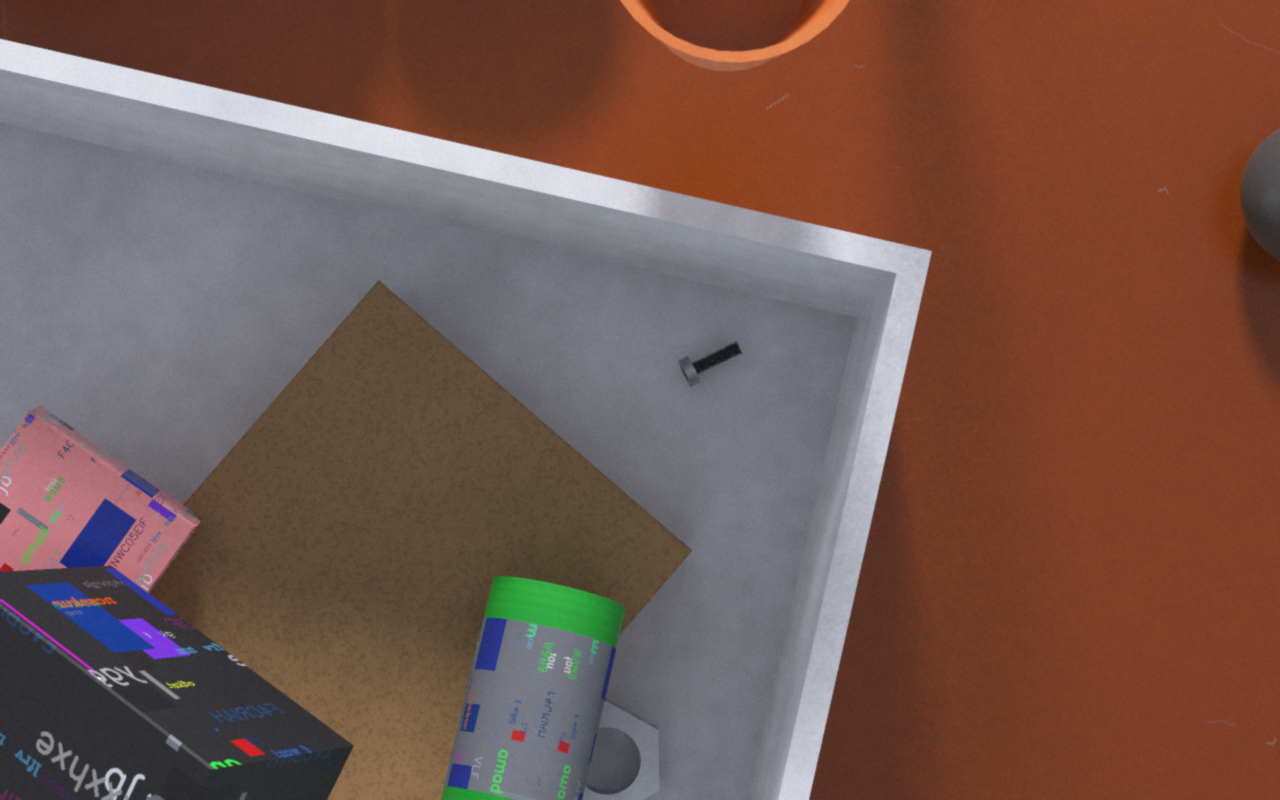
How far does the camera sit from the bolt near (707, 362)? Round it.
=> 42 inches.
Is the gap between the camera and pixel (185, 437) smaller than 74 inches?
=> Yes.
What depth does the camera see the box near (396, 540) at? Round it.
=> 40 inches.
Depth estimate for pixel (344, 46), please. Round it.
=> 42 inches.
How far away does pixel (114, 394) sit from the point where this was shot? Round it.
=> 42 inches.
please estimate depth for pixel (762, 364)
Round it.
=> 42 inches.
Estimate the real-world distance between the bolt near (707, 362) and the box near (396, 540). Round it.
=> 5 inches.
